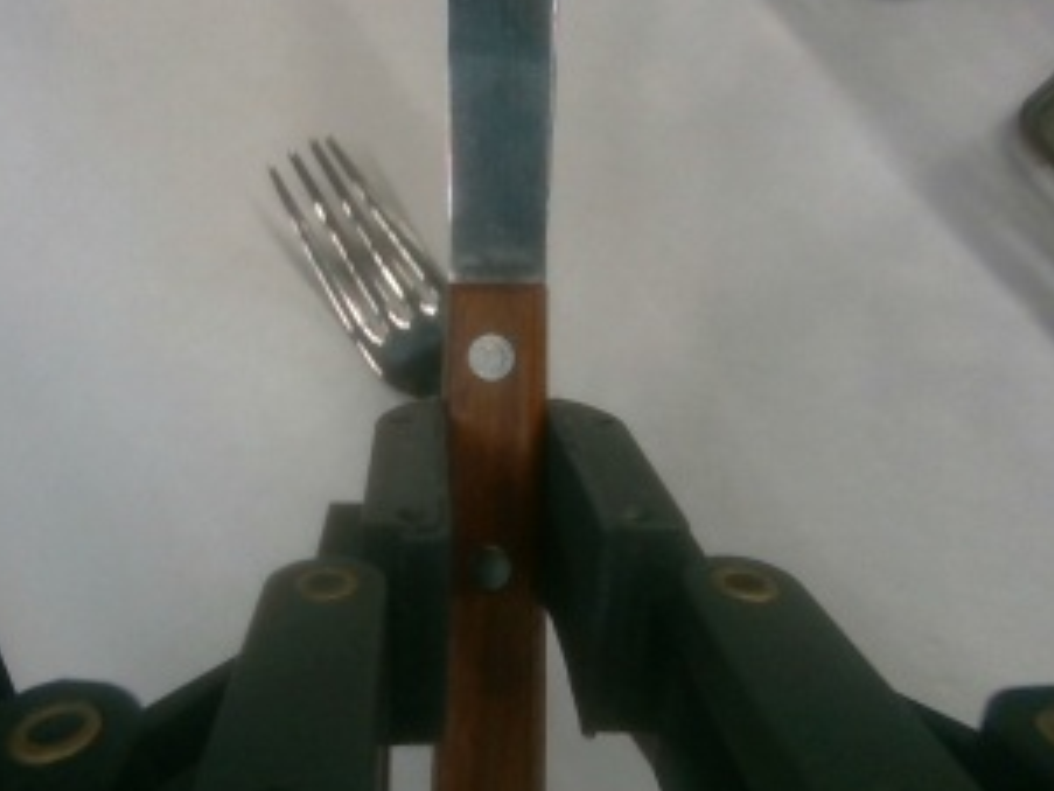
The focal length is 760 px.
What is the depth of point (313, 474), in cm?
16.0
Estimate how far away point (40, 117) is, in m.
0.188
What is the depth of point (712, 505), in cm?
15.3
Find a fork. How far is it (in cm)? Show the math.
Position in the image: (379, 274)
Edges: (327, 297), (414, 239)
Size in pixels = √((414 − 327)² + (297 − 239)²) = 105 px
Physical size ≈ 2.4 cm
Distance = focal length × physical size / size in pixels = 760 × 2.4 / 105 = 17.4 cm
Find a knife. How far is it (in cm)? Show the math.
Position in the image: (481, 698)
Edges: (451, 408), (545, 410)
Size in pixels = √((545 − 451)² + (410 − 408)²) = 94 px
Physical size ≈ 1.1 cm
Distance = focal length × physical size / size in pixels = 760 × 1.1 / 94 = 8.9 cm
